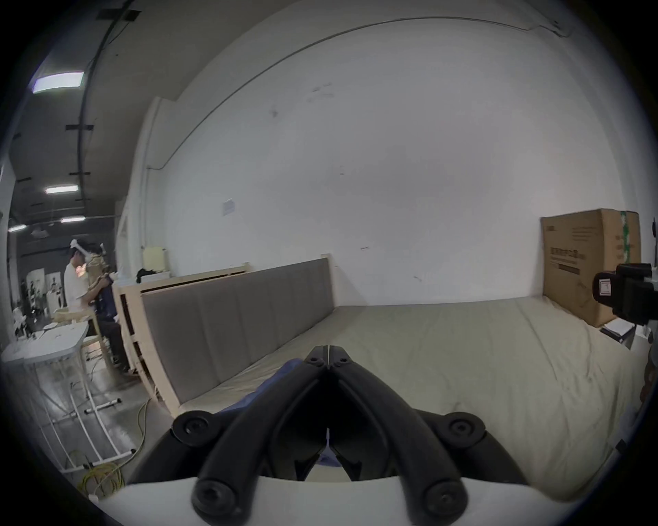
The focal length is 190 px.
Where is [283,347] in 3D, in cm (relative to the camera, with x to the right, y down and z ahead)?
(-20.4, 37.3, 80.7)

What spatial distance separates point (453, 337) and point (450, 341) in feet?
0.13

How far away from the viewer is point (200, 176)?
205.1cm

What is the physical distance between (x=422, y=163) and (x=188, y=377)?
154.8 cm

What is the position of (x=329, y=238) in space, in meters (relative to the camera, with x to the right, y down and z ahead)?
(-0.002, -0.180, 1.388)

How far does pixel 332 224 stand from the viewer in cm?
136.5

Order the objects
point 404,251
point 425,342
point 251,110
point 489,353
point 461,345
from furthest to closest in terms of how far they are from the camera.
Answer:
1. point 251,110
2. point 404,251
3. point 425,342
4. point 461,345
5. point 489,353

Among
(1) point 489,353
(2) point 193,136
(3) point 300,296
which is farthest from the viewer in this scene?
(2) point 193,136

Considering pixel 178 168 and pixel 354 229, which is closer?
pixel 354 229

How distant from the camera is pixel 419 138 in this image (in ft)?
3.35

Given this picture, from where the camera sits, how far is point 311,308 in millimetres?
1066

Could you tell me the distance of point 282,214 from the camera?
5.038 feet

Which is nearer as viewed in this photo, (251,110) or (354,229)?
(354,229)

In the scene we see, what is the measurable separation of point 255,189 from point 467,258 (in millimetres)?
1783

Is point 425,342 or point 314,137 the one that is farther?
point 314,137

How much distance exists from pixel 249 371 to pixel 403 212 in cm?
118.1

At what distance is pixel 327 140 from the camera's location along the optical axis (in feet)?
4.27

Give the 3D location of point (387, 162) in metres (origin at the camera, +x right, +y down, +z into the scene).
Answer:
(0.386, -0.670, 1.142)

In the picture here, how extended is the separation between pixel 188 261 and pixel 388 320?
9.035ft

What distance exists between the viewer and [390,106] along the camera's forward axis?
41.62 inches

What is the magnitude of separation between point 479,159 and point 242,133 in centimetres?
218.6

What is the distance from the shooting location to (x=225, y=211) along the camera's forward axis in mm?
1852

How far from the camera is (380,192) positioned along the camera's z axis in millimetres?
1194
